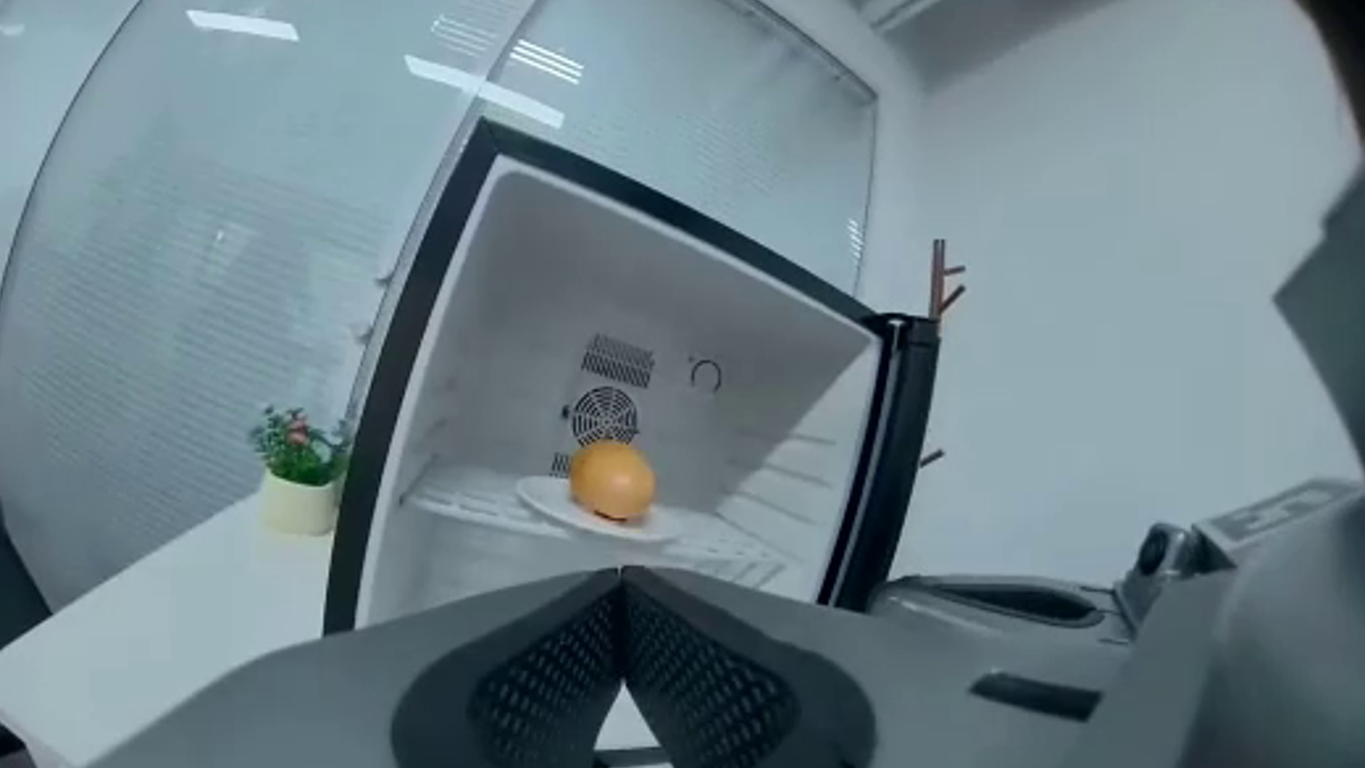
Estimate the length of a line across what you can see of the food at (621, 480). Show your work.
Actual span ≈ 6.9 cm
Opposite edges: (573, 473), (653, 486)
Apparent span = √((653 − 573)² + (486 − 473)²) = 81 px
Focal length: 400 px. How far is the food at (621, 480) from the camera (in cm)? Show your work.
Depth = focal length × actual span ÷ apparent span = 400 × 6.9 ÷ 81 = 34.1 cm
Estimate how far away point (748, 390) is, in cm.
50.3
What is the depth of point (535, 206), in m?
0.268
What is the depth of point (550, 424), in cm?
44.2
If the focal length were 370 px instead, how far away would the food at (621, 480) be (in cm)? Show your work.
Depth = focal length × actual span ÷ apparent span = 370 × 6.9 ÷ 81 = 31.5 cm
